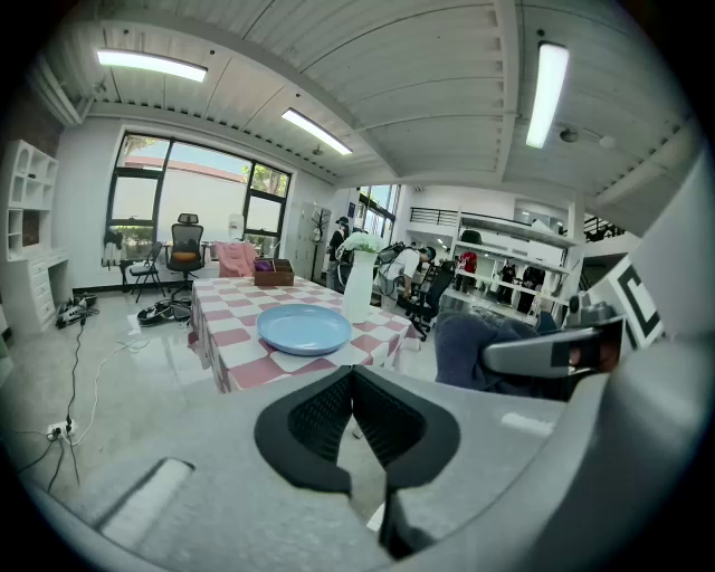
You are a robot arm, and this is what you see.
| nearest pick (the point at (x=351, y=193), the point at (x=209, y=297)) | the point at (x=209, y=297) |
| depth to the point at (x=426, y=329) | 240.9 centimeters |
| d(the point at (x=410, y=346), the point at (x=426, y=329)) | 201.7 centimeters |
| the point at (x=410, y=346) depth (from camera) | 64.3 centimeters |
